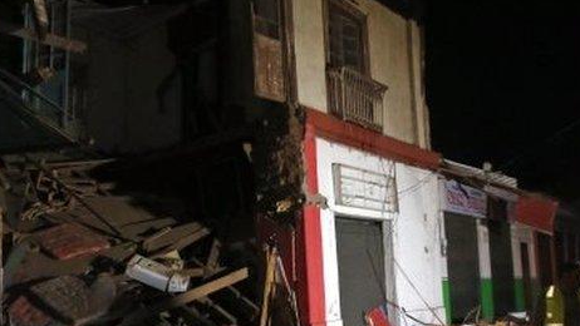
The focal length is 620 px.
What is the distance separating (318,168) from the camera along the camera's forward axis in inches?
398

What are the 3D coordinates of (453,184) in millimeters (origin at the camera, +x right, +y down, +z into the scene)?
(3869, 522, 14467)

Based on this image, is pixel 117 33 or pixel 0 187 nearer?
pixel 0 187

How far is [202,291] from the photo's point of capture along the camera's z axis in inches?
343

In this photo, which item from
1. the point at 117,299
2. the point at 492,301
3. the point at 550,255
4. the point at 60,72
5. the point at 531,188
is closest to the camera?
the point at 117,299

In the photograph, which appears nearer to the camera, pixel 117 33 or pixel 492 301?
pixel 117 33

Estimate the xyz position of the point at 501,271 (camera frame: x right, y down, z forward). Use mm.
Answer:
(5761, 2956, 16603)

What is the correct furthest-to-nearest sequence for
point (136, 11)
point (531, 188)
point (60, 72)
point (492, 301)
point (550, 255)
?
point (531, 188) > point (550, 255) > point (492, 301) > point (136, 11) > point (60, 72)

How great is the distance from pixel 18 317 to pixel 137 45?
674cm

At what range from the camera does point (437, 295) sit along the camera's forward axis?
1279 centimetres

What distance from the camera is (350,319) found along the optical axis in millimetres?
10565

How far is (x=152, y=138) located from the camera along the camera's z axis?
12.1 m

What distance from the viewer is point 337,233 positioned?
1053 centimetres

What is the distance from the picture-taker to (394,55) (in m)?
13.7

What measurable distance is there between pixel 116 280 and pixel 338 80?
541cm

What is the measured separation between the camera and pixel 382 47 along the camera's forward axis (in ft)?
43.8

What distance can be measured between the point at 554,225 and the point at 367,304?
43.7 feet

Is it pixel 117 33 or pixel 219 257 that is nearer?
pixel 219 257

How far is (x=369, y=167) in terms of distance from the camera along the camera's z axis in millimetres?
11574

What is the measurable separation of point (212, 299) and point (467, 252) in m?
7.53

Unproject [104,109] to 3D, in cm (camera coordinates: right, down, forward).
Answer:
(-370, -106, 1250)

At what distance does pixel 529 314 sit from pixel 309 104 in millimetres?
9957

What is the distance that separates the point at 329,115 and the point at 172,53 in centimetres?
353
